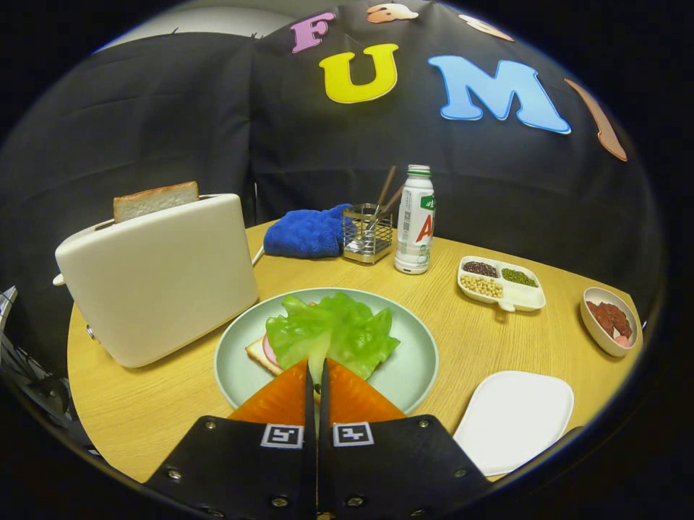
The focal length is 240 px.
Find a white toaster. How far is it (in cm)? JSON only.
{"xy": [156, 275], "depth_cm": 18.4}
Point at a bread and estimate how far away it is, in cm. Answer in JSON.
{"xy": [150, 201], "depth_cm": 20.4}
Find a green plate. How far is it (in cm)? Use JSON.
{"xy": [403, 376], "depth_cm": 17.7}
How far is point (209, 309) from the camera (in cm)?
24.4
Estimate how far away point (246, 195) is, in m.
1.026
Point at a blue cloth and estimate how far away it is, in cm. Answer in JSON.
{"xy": [303, 235], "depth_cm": 44.0}
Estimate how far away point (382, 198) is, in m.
0.426
